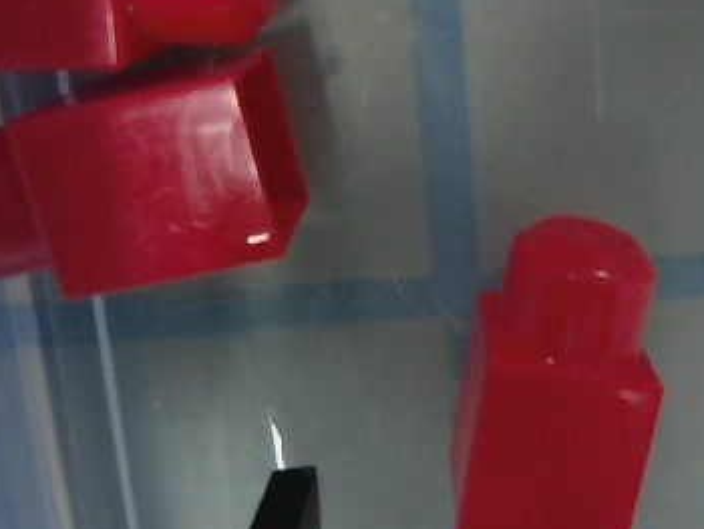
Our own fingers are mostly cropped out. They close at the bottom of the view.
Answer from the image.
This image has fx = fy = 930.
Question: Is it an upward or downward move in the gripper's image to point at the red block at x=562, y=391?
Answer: Up

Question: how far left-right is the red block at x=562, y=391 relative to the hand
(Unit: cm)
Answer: 0.7cm to the right

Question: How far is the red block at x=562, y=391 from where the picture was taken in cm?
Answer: 15.6cm

